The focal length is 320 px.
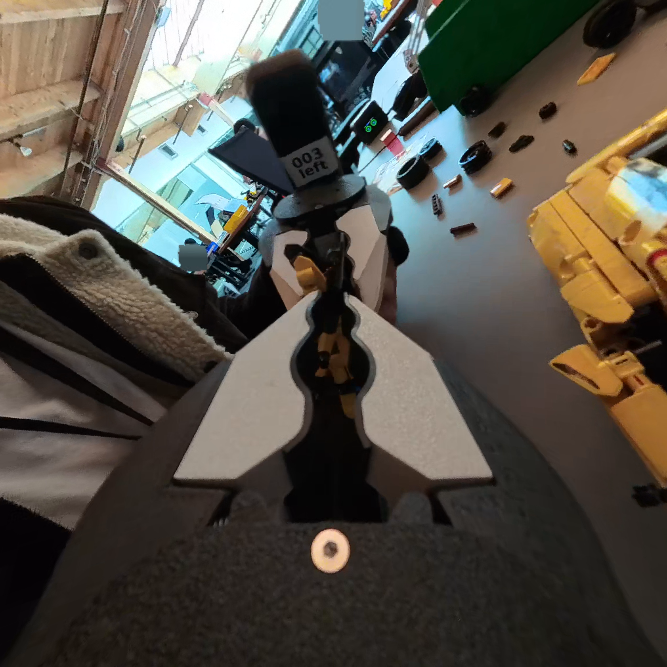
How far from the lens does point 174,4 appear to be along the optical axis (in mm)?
4065

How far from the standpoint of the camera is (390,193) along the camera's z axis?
49.3 centimetres

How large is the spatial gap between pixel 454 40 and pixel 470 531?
0.509 meters

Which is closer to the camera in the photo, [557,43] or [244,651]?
[244,651]

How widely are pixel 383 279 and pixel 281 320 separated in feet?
0.263

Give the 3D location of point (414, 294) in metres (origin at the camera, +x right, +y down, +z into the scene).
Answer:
(0.077, -0.038, 0.301)

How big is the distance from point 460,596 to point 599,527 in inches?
4.76

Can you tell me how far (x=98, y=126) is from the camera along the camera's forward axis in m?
4.456

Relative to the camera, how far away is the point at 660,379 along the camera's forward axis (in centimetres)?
10.5

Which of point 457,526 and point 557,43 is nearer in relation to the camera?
point 457,526

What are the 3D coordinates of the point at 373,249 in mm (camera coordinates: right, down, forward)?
(22, -47, 177)

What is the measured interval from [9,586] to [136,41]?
224.00 inches

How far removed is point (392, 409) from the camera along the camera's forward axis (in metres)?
0.079

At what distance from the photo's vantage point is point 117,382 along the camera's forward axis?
278 mm

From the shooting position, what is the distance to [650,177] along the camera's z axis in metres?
0.118

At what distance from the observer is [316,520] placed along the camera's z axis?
20.9 centimetres

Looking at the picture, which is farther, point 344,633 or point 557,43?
point 557,43

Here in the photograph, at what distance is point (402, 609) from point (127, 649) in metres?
0.036

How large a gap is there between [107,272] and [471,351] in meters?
0.302

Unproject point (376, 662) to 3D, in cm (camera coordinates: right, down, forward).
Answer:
(0.5, 4.0, 4.0)

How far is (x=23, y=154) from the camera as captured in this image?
420.6cm
